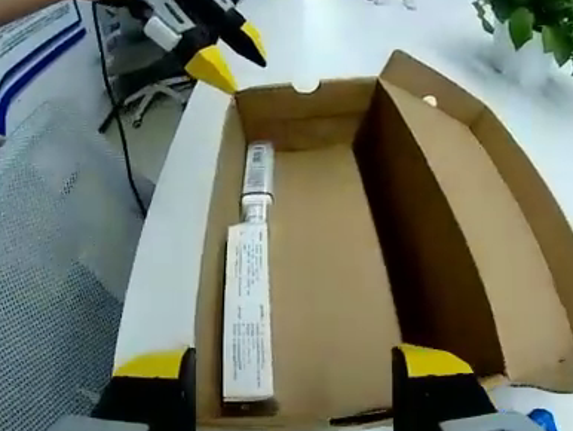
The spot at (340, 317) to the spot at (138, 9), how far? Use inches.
11.6 inches

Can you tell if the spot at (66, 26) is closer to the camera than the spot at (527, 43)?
No

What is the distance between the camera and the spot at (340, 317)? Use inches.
8.9 inches

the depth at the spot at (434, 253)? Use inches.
7.8 inches

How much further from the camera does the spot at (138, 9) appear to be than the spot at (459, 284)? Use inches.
1.1 inches

